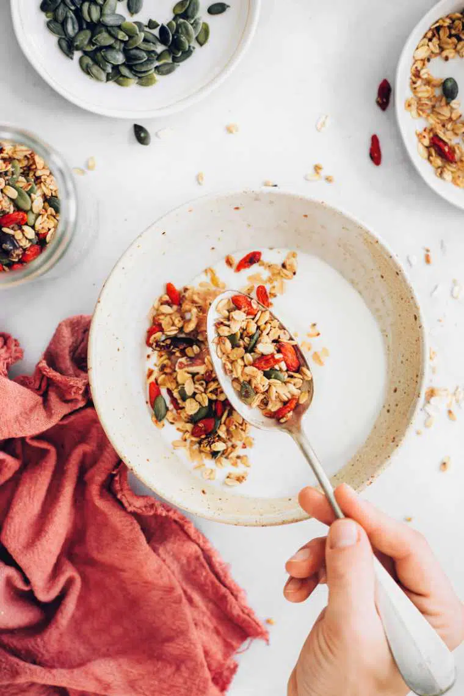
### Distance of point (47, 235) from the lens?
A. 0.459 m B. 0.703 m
A

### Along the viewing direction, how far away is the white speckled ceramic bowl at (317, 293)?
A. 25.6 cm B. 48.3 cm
B

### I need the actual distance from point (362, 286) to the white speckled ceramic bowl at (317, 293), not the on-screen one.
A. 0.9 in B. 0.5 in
A

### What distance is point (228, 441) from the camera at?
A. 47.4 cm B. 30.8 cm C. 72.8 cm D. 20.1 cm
A

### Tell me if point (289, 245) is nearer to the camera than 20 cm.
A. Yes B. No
B

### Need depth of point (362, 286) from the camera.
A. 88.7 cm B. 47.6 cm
B

